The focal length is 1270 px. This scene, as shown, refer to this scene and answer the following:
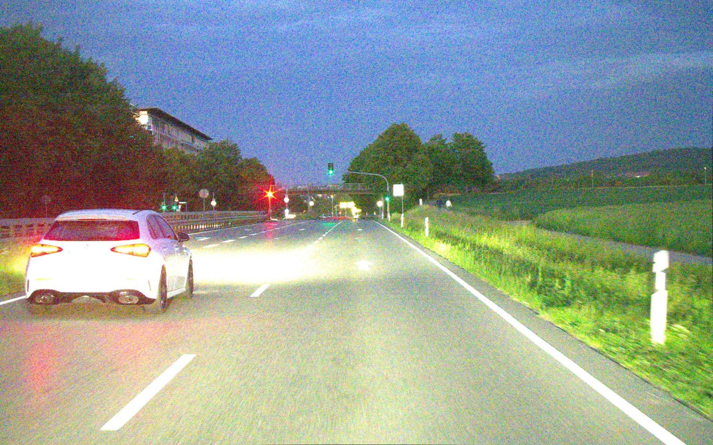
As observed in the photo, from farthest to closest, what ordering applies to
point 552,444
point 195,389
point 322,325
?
point 322,325
point 195,389
point 552,444

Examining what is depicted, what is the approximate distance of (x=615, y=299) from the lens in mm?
19784

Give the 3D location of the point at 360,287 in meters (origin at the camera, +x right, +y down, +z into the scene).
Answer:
(0.10, 1.21, 22.25)

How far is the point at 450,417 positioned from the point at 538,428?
75 centimetres

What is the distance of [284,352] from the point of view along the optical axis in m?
12.9

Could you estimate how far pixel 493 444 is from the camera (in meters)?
7.96

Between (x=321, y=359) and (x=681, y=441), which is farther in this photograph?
(x=321, y=359)

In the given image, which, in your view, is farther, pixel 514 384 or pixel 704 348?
pixel 704 348

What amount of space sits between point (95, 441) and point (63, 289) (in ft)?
24.7

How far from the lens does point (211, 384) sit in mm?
10549

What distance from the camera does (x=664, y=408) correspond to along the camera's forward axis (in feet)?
30.8

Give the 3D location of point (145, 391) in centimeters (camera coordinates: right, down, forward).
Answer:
(-164, 135, 999)

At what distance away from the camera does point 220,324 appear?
1545cm

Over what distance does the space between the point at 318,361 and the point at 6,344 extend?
351 cm

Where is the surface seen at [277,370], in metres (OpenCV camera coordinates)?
(-0.69, 1.36, 11.40)

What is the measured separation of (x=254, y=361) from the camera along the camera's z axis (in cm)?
1195

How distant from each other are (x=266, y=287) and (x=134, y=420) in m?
13.5

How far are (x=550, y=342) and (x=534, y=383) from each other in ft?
10.3

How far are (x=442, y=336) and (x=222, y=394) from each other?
15.4ft

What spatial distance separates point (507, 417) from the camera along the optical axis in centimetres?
900

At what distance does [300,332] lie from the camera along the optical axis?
14589 millimetres

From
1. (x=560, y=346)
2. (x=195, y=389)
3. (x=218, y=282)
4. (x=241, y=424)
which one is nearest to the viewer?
(x=241, y=424)
